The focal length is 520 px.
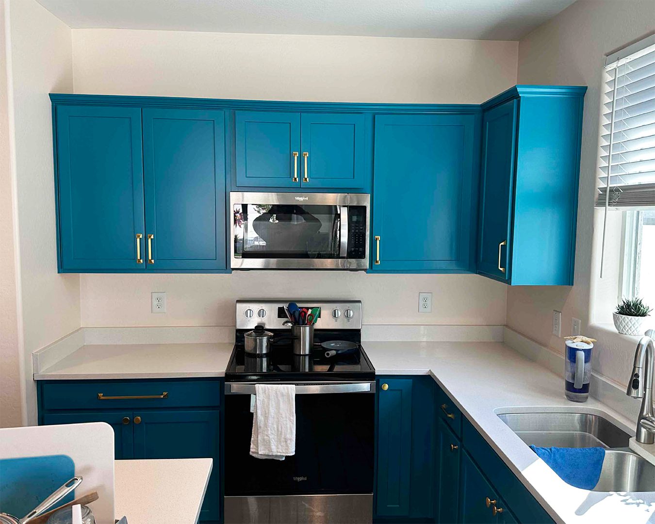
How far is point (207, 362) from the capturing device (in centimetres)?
260

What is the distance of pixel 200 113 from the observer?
8.59 feet

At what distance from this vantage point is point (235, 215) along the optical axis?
259 cm

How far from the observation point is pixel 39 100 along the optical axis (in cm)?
244

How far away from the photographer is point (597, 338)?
2180mm

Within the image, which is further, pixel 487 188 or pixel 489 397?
pixel 487 188

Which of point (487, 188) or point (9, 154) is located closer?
point (9, 154)

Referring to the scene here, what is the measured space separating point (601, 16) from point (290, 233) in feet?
5.42

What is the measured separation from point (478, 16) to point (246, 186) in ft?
4.67

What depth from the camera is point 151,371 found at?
2.45m

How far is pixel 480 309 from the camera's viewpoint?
3123 millimetres

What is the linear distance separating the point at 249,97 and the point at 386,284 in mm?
1312

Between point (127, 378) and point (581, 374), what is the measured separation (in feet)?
6.43

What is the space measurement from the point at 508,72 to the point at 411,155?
85cm

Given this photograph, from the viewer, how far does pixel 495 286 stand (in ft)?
10.2

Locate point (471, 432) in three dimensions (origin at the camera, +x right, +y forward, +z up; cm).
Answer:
(56, 201, -66)

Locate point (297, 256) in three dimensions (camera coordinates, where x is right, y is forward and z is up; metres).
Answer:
(-0.15, 2.65, 0.03)

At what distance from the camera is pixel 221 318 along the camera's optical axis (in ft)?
9.87

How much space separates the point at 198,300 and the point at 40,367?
0.87 meters

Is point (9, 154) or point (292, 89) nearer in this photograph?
point (9, 154)

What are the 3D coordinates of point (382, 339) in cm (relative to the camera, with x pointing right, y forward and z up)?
(32, 306, -45)
